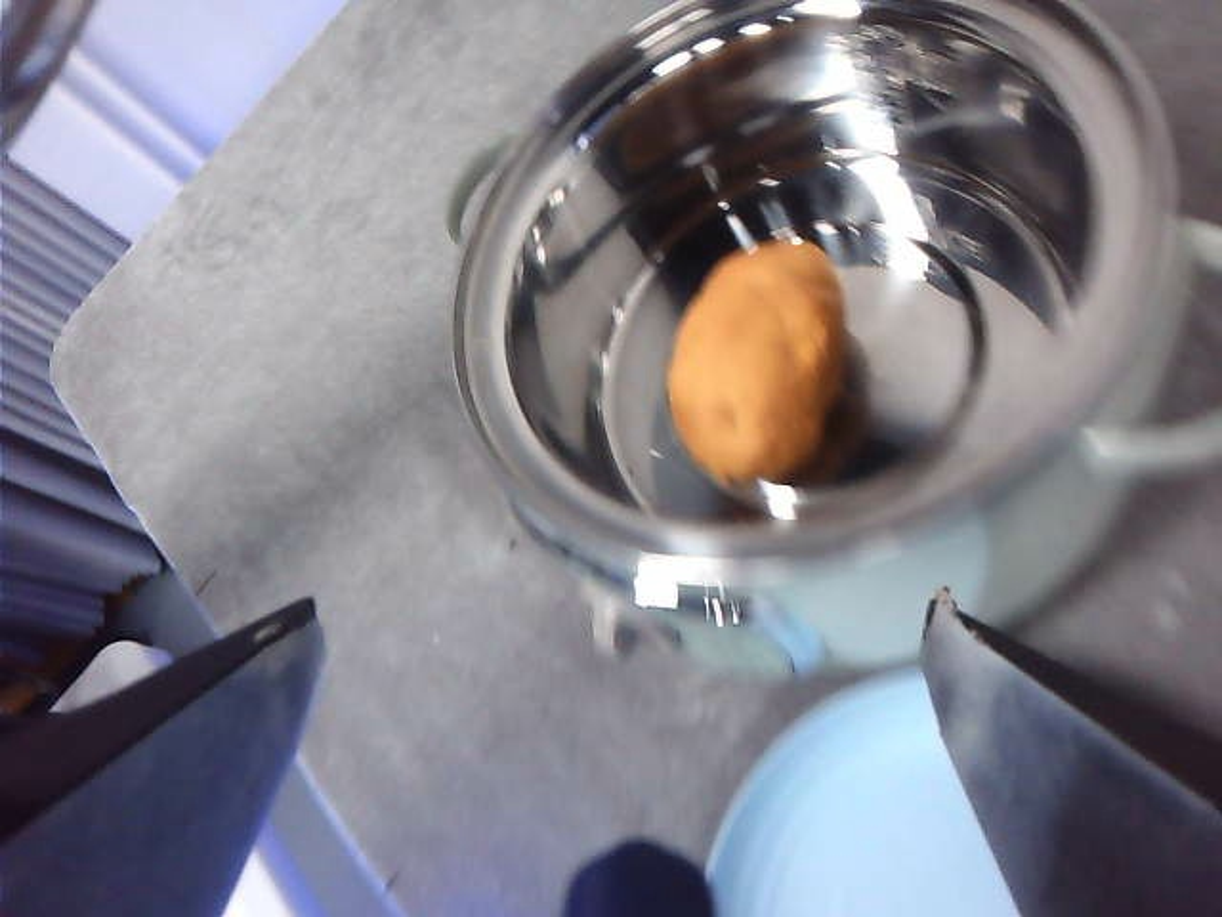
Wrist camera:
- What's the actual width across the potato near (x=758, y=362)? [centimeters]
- 6.6 cm
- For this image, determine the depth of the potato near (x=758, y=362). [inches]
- 11.8 in
